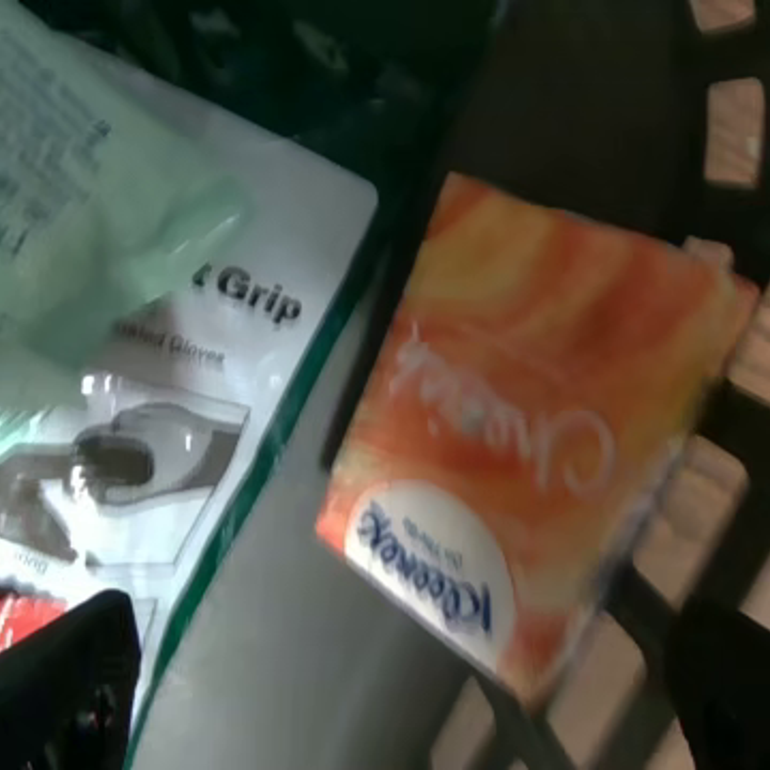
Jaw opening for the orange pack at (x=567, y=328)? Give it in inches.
2.0 in.
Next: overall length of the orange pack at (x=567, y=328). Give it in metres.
0.071 m.
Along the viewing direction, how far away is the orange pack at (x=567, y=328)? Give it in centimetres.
10.4 cm.
